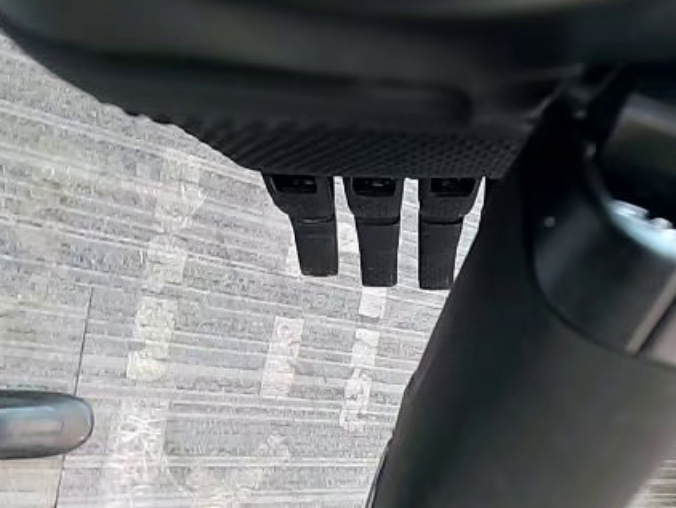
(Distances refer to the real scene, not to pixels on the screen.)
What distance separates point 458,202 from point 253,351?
22.43 inches

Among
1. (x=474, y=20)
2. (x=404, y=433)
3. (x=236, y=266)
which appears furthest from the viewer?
(x=236, y=266)

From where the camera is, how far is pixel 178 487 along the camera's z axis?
23.67 inches

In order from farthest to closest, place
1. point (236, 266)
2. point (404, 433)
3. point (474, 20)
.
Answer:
point (236, 266), point (404, 433), point (474, 20)

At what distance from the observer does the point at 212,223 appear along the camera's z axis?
658 millimetres

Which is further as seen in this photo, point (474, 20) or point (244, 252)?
point (244, 252)

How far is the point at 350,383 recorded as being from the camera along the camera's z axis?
70.3 cm

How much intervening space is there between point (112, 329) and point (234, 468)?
0.753 ft

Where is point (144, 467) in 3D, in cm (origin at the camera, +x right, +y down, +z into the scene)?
(-23.0, 25.7, 59.2)

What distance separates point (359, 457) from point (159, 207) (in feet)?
1.429

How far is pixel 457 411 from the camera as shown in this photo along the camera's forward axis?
5.9 cm

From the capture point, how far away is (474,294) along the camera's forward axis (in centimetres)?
5.8

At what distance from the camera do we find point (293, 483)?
2.142 feet

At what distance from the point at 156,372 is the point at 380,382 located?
30.8 cm

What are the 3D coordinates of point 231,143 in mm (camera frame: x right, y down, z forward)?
(-16, -16, 79)

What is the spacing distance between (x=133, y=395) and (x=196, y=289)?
14.5cm

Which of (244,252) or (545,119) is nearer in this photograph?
(545,119)

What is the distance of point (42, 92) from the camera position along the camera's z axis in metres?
0.593

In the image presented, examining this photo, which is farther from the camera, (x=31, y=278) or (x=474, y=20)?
(x=31, y=278)

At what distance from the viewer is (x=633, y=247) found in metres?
0.043

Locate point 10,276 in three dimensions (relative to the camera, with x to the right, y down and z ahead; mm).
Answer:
(-335, 27, 557)

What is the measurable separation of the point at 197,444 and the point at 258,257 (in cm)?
25.4

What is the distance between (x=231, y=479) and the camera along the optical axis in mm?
625
